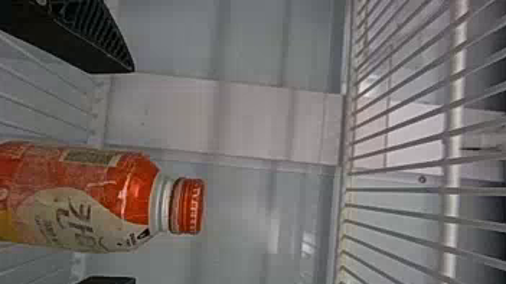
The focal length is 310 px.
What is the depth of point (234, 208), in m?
0.364
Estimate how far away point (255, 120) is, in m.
0.352
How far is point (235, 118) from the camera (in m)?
0.351
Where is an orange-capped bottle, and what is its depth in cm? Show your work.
Location: (82, 199)
Opposite edges: (91, 251), (101, 150)
Apparent span = √((101 - 91)² + (251 - 150)²) = 101 px
True span ≈ 6.2 cm
Depth = focal length · true span / apparent span = 310 · 6.2 / 101 = 19.0 cm
